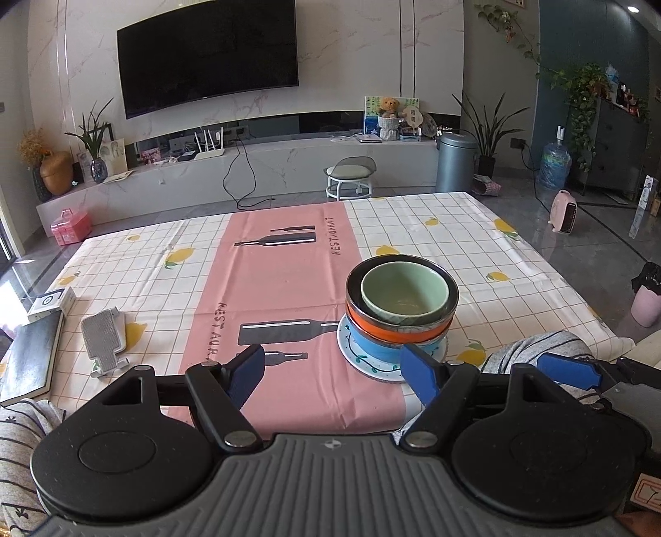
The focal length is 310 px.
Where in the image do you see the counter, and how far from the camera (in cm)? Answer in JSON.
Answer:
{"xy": [474, 231], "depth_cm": 66.0}

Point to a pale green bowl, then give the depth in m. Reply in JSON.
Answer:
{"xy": [405, 293], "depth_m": 0.367}

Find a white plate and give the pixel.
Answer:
[359,355]

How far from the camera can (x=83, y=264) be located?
1.996 ft

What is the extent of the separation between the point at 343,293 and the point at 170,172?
5.721ft

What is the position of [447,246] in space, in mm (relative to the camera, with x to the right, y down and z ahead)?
(241, -61, 611)

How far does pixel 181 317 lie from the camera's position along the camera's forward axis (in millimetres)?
462

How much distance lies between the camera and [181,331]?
0.435 meters

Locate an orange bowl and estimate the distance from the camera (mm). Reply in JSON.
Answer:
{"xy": [372, 326], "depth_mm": 304}

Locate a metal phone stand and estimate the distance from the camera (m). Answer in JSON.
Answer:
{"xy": [103, 343], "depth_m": 0.365}

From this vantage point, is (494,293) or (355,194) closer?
(494,293)

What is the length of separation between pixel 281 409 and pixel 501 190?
2218mm

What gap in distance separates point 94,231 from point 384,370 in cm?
224.8

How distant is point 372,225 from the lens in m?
0.686

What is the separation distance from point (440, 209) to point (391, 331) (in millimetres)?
562

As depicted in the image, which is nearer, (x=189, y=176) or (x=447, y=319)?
(x=447, y=319)

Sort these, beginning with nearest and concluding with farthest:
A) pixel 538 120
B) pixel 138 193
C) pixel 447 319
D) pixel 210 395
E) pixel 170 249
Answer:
pixel 210 395 < pixel 447 319 < pixel 170 249 < pixel 138 193 < pixel 538 120

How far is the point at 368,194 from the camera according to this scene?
1695 millimetres

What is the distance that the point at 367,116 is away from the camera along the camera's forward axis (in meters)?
1.885

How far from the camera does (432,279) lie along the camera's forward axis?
35.1 cm

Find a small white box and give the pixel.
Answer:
[51, 299]

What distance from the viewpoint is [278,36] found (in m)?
1.431

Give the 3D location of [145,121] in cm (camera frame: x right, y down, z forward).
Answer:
(-130.3, -108.1, 166.8)
